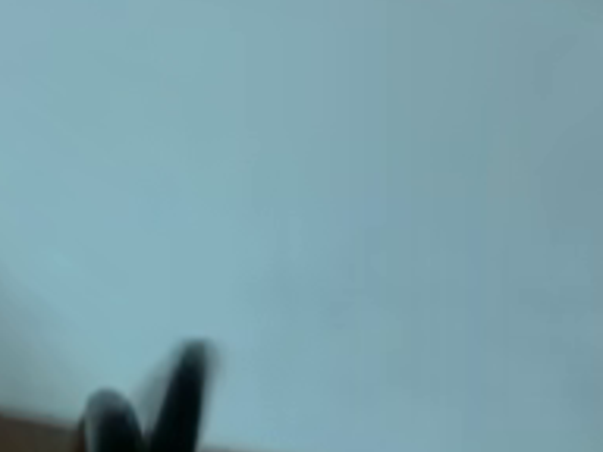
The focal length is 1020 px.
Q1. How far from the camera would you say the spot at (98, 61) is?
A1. The spot at (98, 61) has a depth from the camera of 19.0 in.

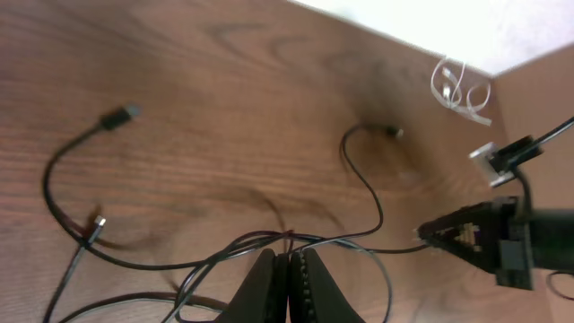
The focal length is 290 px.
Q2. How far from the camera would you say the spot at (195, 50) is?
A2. The spot at (195, 50) has a depth from the camera of 14.9 in.

